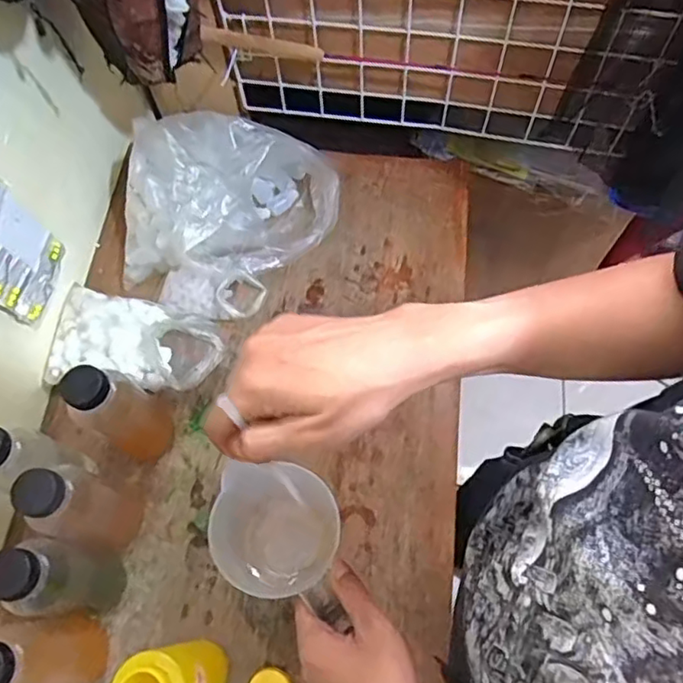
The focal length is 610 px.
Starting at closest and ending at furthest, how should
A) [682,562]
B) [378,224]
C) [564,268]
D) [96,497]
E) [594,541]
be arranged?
[682,562]
[594,541]
[96,497]
[378,224]
[564,268]

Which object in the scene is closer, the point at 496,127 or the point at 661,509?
the point at 661,509

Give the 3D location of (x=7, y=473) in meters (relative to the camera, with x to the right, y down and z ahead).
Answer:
(-0.305, 0.120, 0.558)

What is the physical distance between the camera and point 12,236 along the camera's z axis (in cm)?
61.3

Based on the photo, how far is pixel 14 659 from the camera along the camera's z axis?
1.597ft

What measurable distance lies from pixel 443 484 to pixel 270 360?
0.419m

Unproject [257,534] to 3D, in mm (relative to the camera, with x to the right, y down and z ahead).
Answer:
(-80, 182, 576)

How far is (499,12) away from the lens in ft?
2.316

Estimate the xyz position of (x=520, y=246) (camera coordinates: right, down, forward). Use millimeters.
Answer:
(319, -169, 1086)

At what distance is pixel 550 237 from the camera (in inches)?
41.71

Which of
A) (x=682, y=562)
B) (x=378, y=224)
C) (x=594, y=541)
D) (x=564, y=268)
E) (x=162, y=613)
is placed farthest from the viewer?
(x=564, y=268)

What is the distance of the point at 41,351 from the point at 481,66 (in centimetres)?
64.3

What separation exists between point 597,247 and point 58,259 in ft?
2.818

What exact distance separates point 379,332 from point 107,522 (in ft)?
1.266

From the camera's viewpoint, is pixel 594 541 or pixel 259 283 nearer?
pixel 594 541

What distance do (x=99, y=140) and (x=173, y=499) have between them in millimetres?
485

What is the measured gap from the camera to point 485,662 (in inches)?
15.77

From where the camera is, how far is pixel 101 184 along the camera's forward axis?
2.725ft

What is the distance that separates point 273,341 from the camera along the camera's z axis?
35.4cm

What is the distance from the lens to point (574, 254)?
3.571ft

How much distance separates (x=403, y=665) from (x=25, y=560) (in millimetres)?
314

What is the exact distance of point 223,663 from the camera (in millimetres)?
589

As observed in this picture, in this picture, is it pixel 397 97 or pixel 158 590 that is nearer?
pixel 158 590
